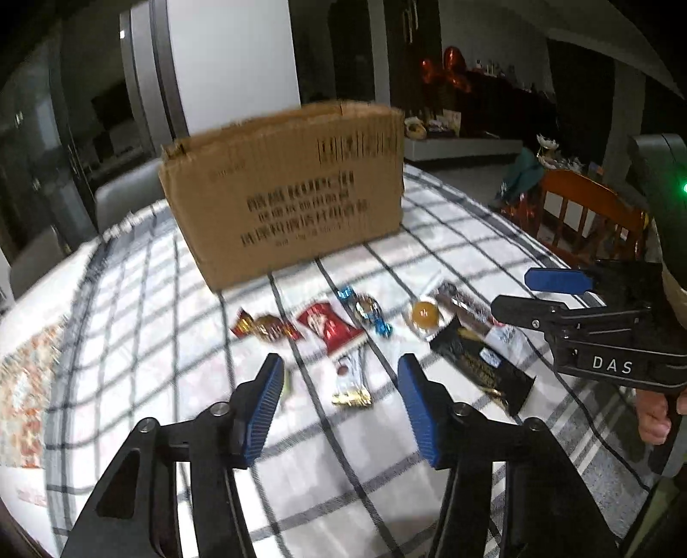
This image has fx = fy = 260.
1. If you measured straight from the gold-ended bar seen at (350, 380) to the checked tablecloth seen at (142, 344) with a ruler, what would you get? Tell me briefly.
Around 226 mm, point to point.
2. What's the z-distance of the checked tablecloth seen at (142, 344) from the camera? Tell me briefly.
224 mm or so.
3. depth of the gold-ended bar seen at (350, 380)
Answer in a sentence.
It's roughly 180 mm from the lens.
